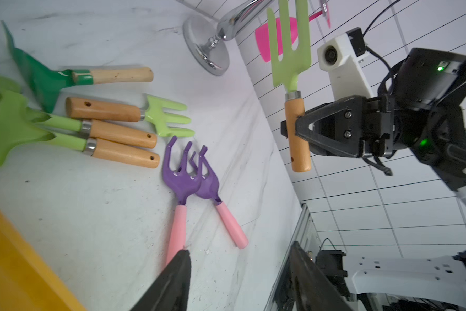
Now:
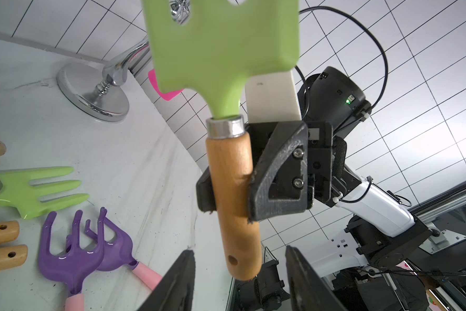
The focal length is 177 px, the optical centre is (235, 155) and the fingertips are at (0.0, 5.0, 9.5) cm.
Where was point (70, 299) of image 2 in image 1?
[178, 207]
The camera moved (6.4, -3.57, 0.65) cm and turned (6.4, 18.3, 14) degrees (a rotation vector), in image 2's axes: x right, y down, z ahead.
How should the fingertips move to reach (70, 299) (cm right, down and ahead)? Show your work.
In image 1: (178, 207)
Lens distortion: small
With the camera's turn undone = (178, 207) rotated by (-6.4, -18.3, -14) degrees = (123, 263)
Disparity in x = 123 − 70 = 53 px
Pixels from centre = 123 − 235 = -112 px
Depth = (focal length × move right − pixels from centre × move ahead) ÷ disparity = (177 × 6.4 − (-112) × 0.65) ÷ 53 = (1132.8 − (-72.8)) ÷ 53 = 1205.6 ÷ 53 = 22.7 cm
Right of the camera ≈ -21.3 cm
Down from the camera ≈ 17.4 cm
Offset = (right, down, depth) − fingertips = (-21.3, 17.4, 22.7) − (0.0, 5.0, 9.5) = (-21.3, 12.4, 13.2) cm
Is that point where the fingertips would close? no
